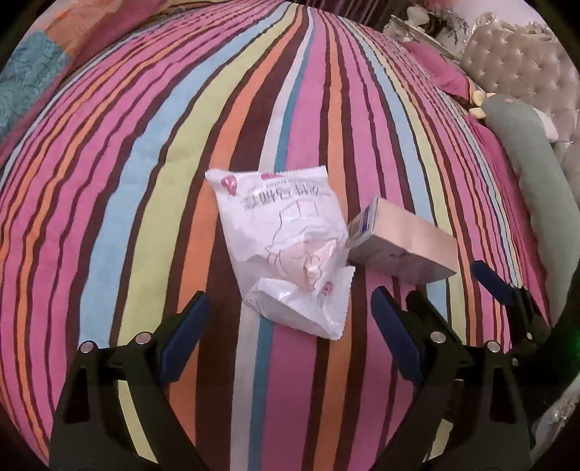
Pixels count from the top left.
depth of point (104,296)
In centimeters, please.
10.7 cm

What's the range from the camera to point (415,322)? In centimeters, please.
7.5 cm

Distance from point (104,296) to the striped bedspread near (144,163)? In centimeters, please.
10.7 cm

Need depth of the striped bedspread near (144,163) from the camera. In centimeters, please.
14.7 cm

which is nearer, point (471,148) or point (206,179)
Point (206,179)

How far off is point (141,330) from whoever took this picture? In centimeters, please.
10.8 cm

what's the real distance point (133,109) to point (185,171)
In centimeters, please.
11.6 cm

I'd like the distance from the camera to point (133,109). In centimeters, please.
16.2 cm

